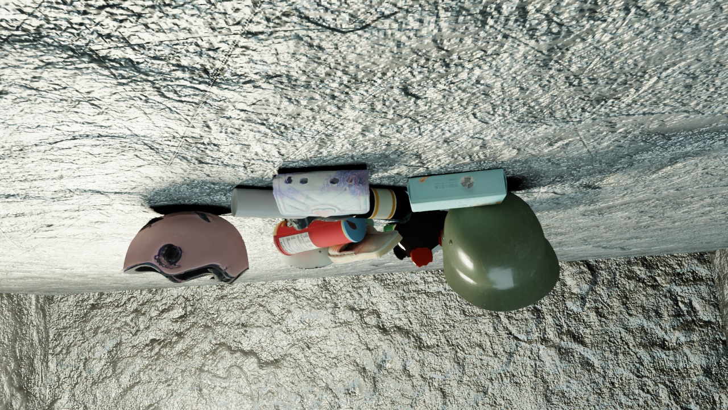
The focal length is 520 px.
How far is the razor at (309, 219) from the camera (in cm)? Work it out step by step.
Opposite edges: (287, 224), (351, 217)
Actual size across the line of sight ≈ 13.2 cm
Size in the image = √((351 − 287)² + (224 − 217)²) = 64 px
Depth = focal length × actual size ÷ size in the image = 520 × 13.2 ÷ 64 = 107.2 cm
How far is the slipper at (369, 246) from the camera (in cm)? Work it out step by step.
Opposite edges: (337, 263), (394, 230)
Actual size across the line of sight ≈ 15.2 cm
Size in the image = √((394 − 337)² + (263 − 230)²) = 66 px
Depth = focal length × actual size ÷ size in the image = 520 × 15.2 ÷ 66 = 119.8 cm
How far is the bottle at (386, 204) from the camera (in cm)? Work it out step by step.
Opposite edges: (353, 215), (419, 212)
Actual size across the line of sight ≈ 13.0 cm
Size in the image = √((419 − 353)² + (215 − 212)²) = 66 px
Depth = focal length × actual size ÷ size in the image = 520 × 13.0 ÷ 66 = 102.4 cm
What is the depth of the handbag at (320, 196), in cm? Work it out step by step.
Opposite edges: (273, 195), (369, 191)
Actual size across the line of sight ≈ 16.3 cm
Size in the image = √((369 − 273)² + (195 − 191)²) = 96 px
Depth = focal length × actual size ÷ size in the image = 520 × 16.3 ÷ 96 = 88.3 cm
